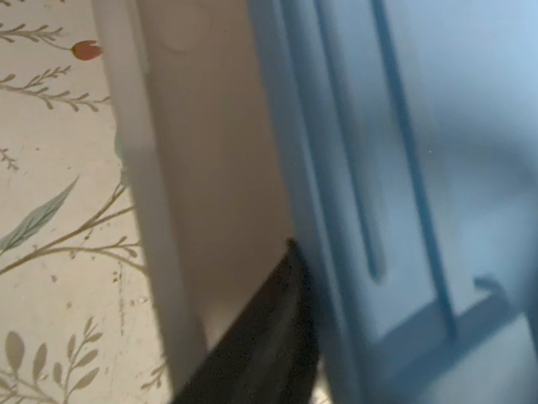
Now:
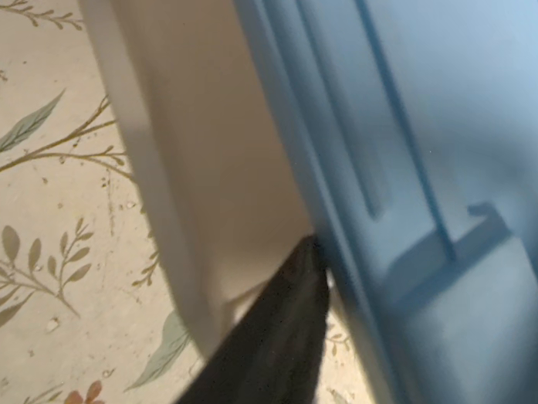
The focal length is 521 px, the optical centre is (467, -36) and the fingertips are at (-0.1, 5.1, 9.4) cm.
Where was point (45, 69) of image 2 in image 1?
[59, 156]
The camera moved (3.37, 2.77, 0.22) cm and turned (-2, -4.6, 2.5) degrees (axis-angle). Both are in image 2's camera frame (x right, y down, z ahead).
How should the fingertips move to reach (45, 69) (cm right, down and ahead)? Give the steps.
In image 1: (59, 156)
Lens distortion: small
With the camera's turn undone = (59, 156) rotated by (2, 4.6, -2.5) degrees = (135, 141)
Parallax in x = 135 - 45 = 90 px
Pixels from centre = 135 - 467 = -332 px
Depth = (focal length * move right - pixels from centre * move ahead) / parallax = (521 * 3.37 - (-332) * 0.22) / 90 = (1755.77 - (-73.04)) / 90 = 1828.81 / 90 = 20.3 cm
Right of the camera: about -16.5 cm
Down from the camera: about 3.8 cm
Offset = (right, down, depth) - fingertips = (-16.5, 3.8, 20.3) - (-0.1, 5.1, 9.4) = (-16.4, -1.3, 10.9) cm
Between the fingers? no
